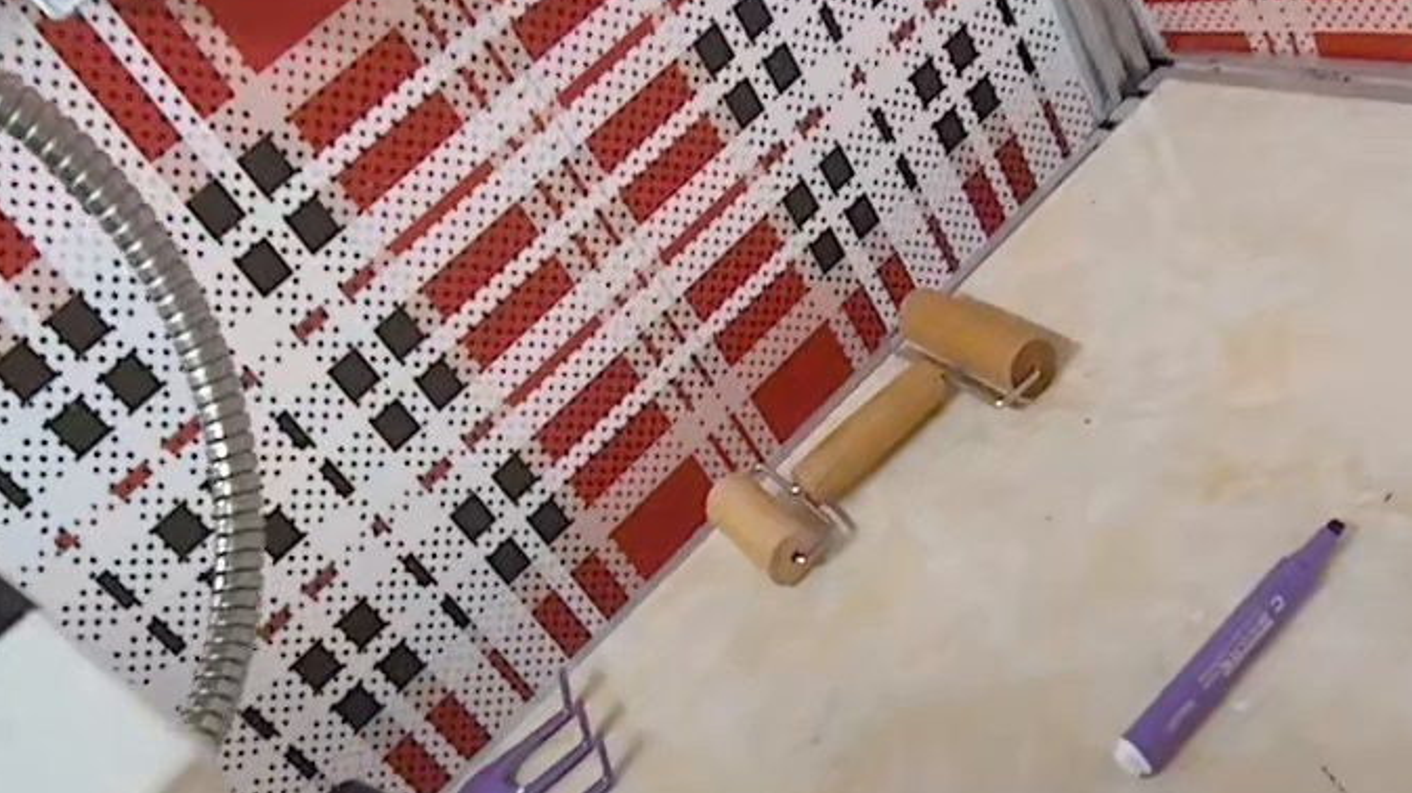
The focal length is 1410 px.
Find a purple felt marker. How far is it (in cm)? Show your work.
Position in the image: (1285, 588)
Edges: (1128, 771), (1341, 520)
Apparent span = sqrt((1341 - 1128)^2 + (771 - 520)^2) = 329 px
Physical span: about 12.4 cm
Distance = focal length * physical span / apparent span = 1410 * 12.4 / 329 = 53.1 cm
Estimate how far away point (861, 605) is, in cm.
65.6
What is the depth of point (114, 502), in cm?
67.5
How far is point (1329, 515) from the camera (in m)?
0.551
